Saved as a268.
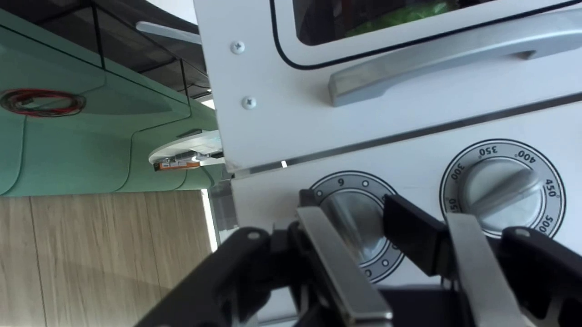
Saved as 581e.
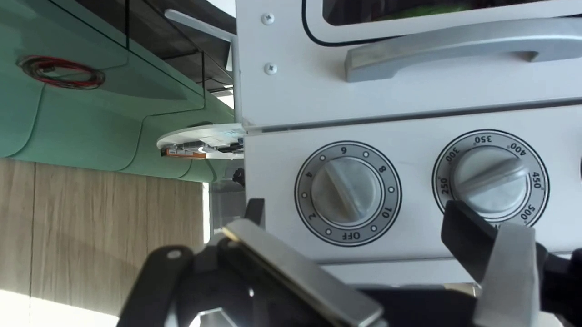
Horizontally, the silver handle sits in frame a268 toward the right.
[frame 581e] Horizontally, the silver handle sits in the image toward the right.
